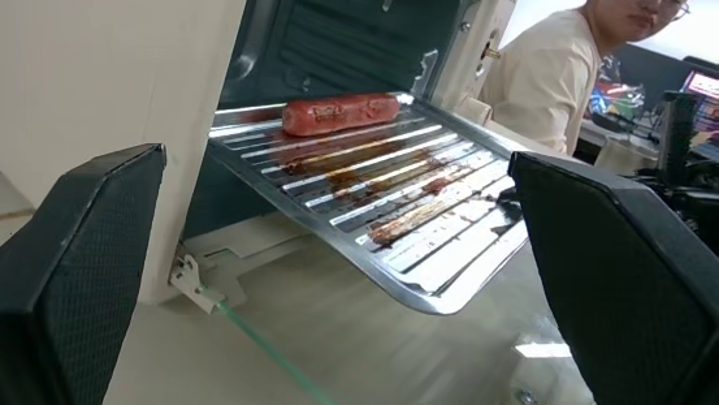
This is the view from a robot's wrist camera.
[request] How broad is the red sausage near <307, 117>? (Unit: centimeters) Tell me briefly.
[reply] The red sausage near <307, 117>: about 2.3 centimeters.
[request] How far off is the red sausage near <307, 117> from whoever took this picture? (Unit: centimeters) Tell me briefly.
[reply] Depth: 31.2 centimeters.
